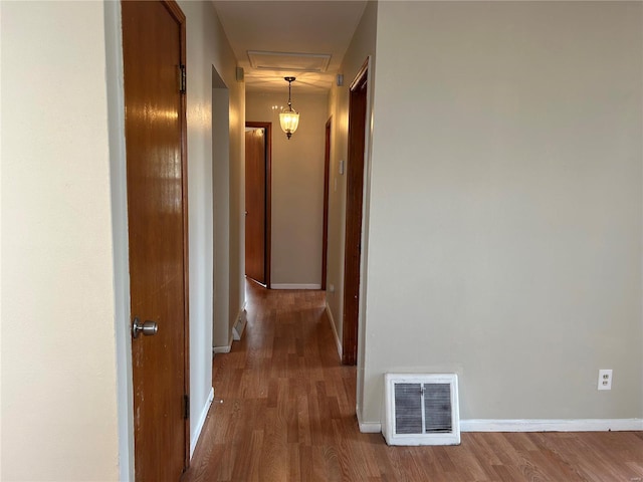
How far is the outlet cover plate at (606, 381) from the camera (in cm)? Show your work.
Edge pixels: (605, 369), (604, 390)
Real size ≈ 11.6 cm
Apparent size = √((605 − 604)² + (390 − 369)²) = 21 px
Focal length ≈ 440 px
Distance from the camera = focal length × real size ÷ apparent size = 440 × 11.6 ÷ 21 = 243.0 cm
